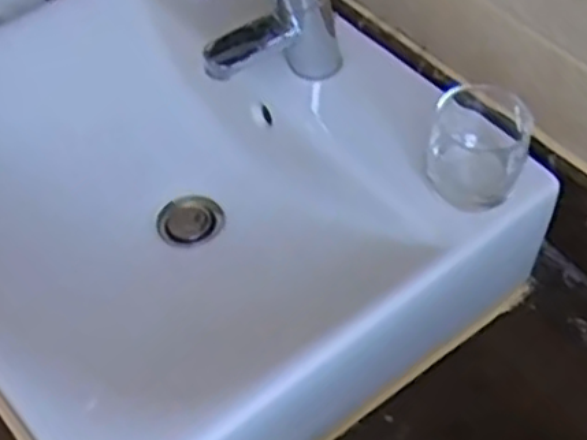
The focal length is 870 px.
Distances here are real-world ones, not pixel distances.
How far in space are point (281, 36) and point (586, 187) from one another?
0.950ft

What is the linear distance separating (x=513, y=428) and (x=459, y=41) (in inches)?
13.61

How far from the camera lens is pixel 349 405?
68.7 centimetres

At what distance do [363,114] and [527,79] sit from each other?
0.15m

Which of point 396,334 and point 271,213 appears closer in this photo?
point 396,334

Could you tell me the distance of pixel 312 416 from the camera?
25.56 inches

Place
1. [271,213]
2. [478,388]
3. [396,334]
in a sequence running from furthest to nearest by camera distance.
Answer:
[271,213]
[478,388]
[396,334]

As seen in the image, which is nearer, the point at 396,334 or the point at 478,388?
the point at 396,334

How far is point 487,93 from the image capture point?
640mm

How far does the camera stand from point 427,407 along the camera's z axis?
71.1 cm

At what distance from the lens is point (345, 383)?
65.5 centimetres

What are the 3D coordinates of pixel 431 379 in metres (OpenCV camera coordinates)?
(0.116, 0.134, 0.731)

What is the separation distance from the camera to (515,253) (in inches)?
28.10

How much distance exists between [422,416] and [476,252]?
0.478 feet

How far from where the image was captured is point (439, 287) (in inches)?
25.81

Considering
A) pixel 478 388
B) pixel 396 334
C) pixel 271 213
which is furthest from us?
pixel 271 213

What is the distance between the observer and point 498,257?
69.2 centimetres

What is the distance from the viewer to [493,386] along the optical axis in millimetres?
726

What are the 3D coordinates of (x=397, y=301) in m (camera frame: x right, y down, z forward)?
(0.074, 0.058, 0.622)

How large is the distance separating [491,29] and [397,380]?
0.31 meters

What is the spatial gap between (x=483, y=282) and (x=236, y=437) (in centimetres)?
25.4

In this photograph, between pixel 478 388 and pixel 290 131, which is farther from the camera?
pixel 290 131

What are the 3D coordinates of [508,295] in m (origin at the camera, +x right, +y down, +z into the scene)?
(0.191, 0.068, 0.775)
